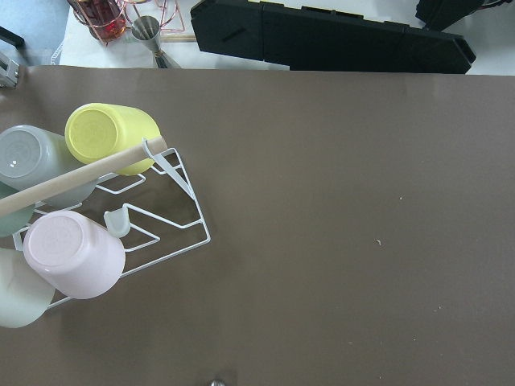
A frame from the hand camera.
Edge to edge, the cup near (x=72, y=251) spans 6.7 centimetres.
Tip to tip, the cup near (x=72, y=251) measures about 9.8 centimetres.
